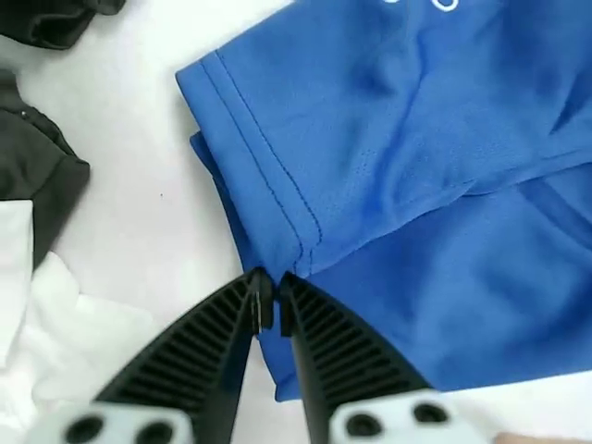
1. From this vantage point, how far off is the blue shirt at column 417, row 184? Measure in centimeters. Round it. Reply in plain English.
The depth of the blue shirt at column 417, row 184 is 16 cm.
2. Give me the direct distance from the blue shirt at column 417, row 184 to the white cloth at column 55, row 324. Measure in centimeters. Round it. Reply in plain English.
The distance from the blue shirt at column 417, row 184 to the white cloth at column 55, row 324 is 18 cm.
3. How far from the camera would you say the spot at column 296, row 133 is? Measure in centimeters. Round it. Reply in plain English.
The spot at column 296, row 133 lies at roughly 15 cm from the camera.
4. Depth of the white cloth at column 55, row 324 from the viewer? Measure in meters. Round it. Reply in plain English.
The white cloth at column 55, row 324 sits 0.20 m from the camera.
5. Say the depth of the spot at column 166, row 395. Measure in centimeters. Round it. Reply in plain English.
The distance from the camera to the spot at column 166, row 395 is 8 cm.
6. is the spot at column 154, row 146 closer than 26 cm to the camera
yes
